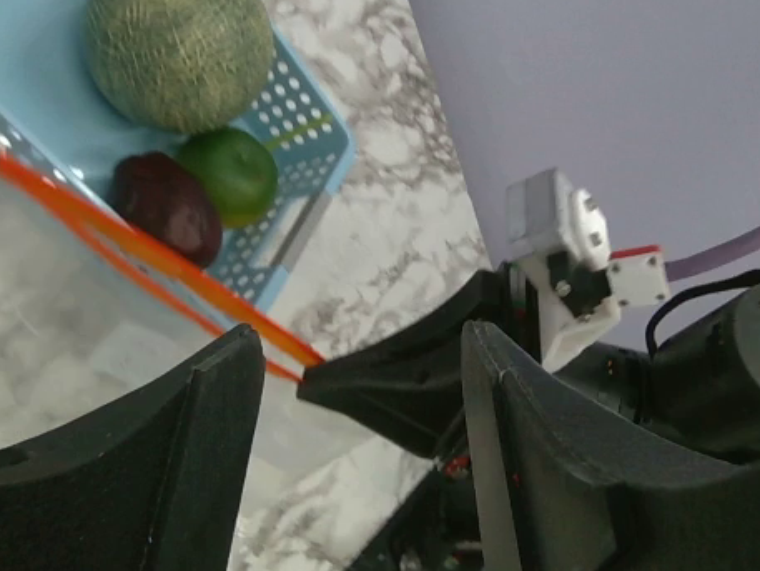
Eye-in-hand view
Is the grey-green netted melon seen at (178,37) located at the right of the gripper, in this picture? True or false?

false

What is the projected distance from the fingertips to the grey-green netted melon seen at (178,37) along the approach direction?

260 mm

